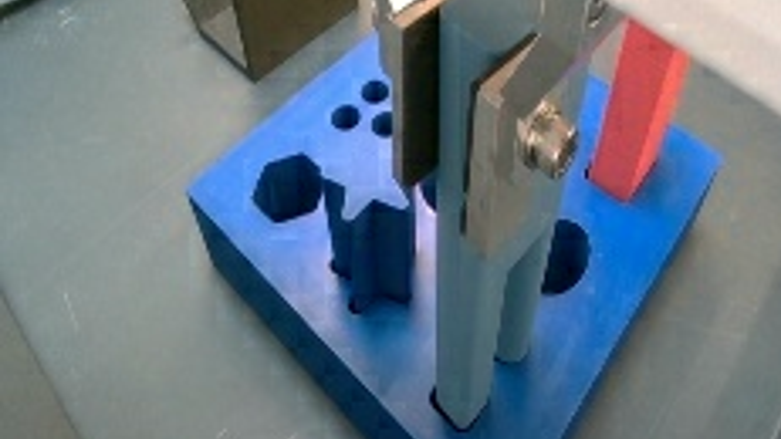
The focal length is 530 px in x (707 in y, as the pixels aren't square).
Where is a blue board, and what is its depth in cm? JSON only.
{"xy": [376, 363], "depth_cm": 25.3}
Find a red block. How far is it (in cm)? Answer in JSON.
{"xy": [650, 72], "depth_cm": 25.3}
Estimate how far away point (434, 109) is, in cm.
13.9
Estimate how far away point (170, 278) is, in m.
0.340
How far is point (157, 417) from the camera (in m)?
0.296
